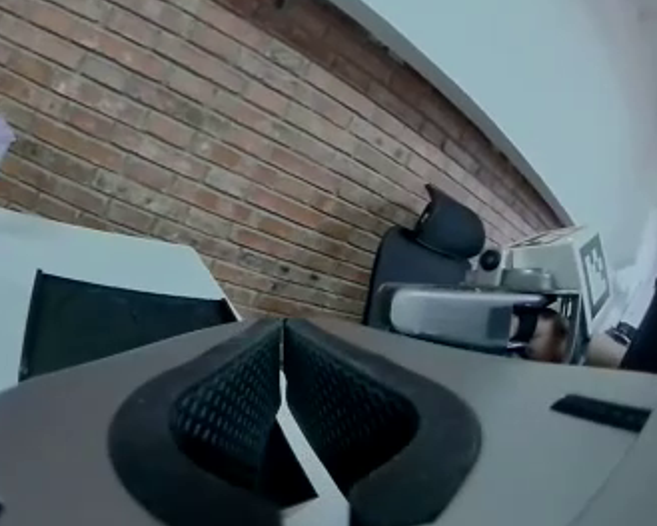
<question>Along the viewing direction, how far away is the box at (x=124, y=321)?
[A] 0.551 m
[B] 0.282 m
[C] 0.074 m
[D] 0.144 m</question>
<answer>[B] 0.282 m</answer>
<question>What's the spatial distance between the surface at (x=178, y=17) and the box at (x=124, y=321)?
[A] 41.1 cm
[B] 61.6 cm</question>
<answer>[B] 61.6 cm</answer>
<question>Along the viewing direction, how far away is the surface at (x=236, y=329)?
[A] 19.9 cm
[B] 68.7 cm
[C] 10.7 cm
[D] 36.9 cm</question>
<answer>[C] 10.7 cm</answer>
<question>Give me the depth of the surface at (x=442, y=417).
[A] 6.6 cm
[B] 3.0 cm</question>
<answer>[A] 6.6 cm</answer>
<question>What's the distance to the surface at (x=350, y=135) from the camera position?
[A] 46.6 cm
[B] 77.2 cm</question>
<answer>[B] 77.2 cm</answer>
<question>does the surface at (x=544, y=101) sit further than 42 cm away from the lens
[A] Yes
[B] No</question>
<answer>[A] Yes</answer>
